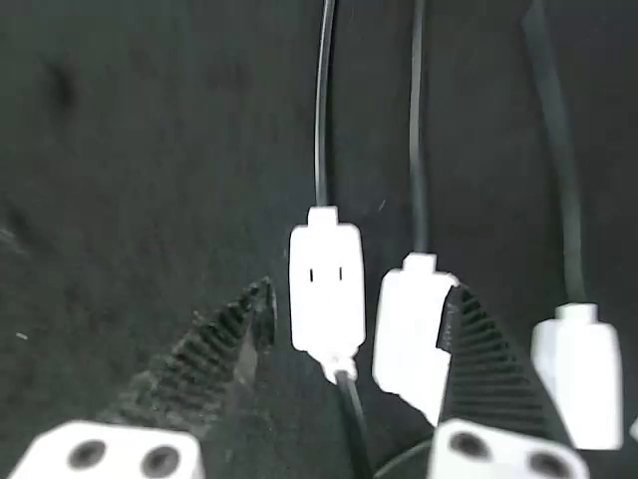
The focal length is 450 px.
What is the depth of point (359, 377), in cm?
20.5
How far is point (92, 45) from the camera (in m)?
0.201
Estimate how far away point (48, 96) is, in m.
0.202
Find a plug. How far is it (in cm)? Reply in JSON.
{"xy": [326, 256], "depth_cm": 18.7}
